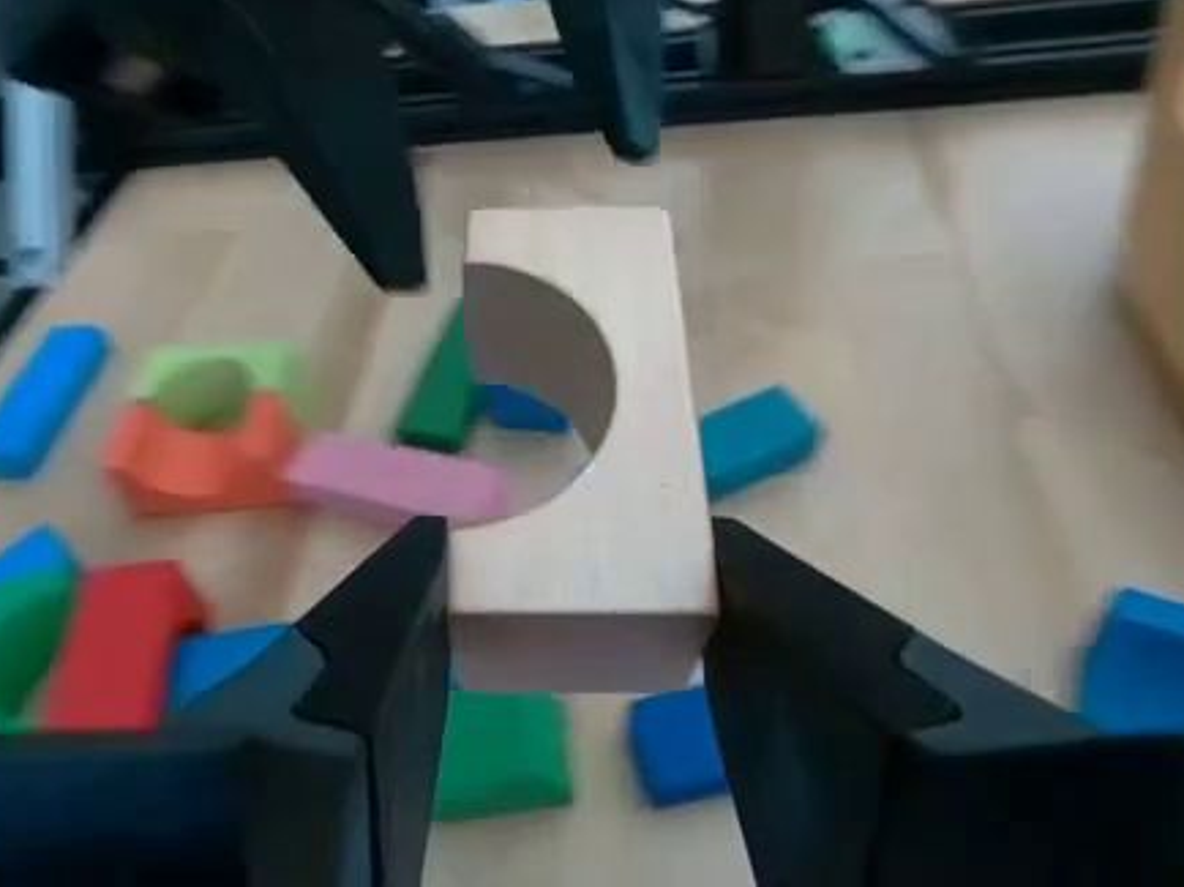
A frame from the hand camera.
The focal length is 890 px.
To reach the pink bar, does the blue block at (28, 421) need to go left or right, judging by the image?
Right.

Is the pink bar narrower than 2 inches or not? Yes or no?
Yes.

